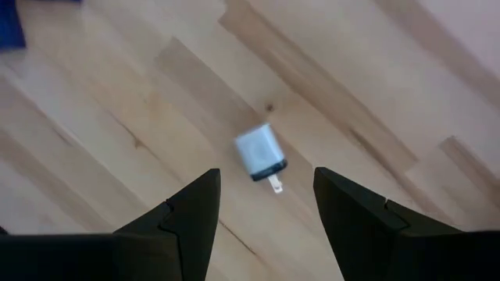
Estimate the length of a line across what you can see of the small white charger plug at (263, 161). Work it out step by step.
Actual span ~ 2.9 cm
Edge pixels: (246, 170), (283, 152)
Span in the image = sqrt((283 - 246)**2 + (170 - 152)**2) = 41 px
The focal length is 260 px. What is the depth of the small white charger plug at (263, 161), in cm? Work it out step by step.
Depth = focal length * actual span / span in the image = 260 * 2.9 / 41 = 18.4 cm
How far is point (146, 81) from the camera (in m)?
0.209
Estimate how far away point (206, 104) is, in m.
0.206
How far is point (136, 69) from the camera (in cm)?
20.8
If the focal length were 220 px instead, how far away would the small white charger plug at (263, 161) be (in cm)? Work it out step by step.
Depth = focal length * actual span / span in the image = 220 * 2.9 / 41 = 15.6 cm
